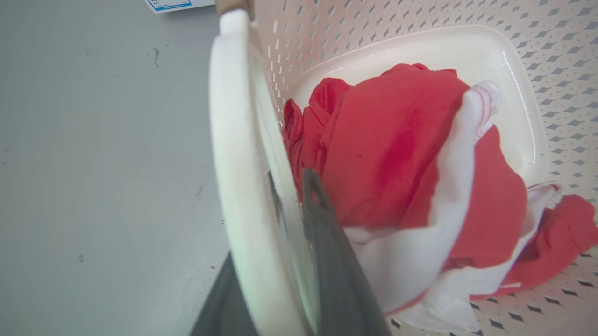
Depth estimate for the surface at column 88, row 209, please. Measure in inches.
About 16.9 inches
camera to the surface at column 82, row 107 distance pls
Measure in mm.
About 457 millimeters
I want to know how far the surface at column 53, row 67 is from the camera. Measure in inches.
About 18.4 inches
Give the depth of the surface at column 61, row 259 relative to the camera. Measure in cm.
About 41.5 centimeters
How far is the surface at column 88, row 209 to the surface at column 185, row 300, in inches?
About 10.3 inches
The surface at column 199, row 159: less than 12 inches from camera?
Nope
